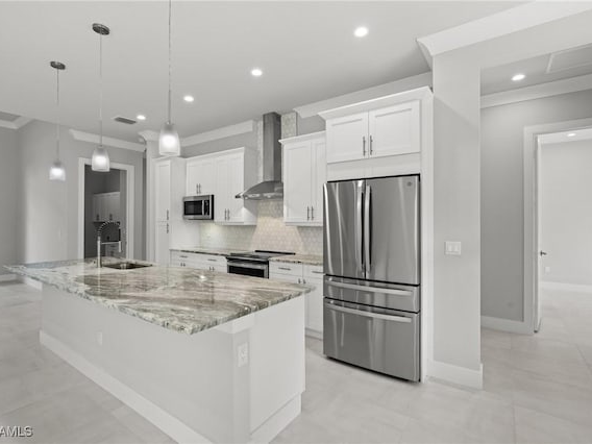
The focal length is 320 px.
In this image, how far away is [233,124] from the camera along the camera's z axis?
17.4ft

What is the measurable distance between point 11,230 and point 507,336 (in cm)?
920

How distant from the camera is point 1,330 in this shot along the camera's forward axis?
3.87 metres

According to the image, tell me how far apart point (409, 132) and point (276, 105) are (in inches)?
87.2

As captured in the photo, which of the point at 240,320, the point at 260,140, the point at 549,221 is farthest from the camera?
the point at 549,221

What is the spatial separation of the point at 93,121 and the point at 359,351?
532 centimetres

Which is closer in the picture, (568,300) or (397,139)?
(397,139)

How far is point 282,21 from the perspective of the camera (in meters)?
2.57

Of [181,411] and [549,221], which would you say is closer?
[181,411]

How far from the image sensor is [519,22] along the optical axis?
2.46m

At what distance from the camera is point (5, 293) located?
5729mm

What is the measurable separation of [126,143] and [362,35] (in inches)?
217

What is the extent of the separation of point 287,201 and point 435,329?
7.64 feet

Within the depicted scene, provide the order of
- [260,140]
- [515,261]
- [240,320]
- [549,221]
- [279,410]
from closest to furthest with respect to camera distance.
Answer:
1. [240,320]
2. [279,410]
3. [515,261]
4. [260,140]
5. [549,221]

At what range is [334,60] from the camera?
3.18 metres

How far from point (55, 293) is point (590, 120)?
5957 mm

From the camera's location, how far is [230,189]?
495 centimetres

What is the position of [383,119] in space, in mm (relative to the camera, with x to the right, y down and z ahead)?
(796, -942, 2914)

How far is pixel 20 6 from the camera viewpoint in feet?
7.85

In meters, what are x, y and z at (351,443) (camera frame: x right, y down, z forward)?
(0.34, 1.35, 1.94)

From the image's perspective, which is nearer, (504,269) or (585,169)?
(504,269)

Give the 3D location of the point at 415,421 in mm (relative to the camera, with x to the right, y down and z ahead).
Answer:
(810, 1355, 2162)

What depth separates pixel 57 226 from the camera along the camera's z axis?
19.1 feet
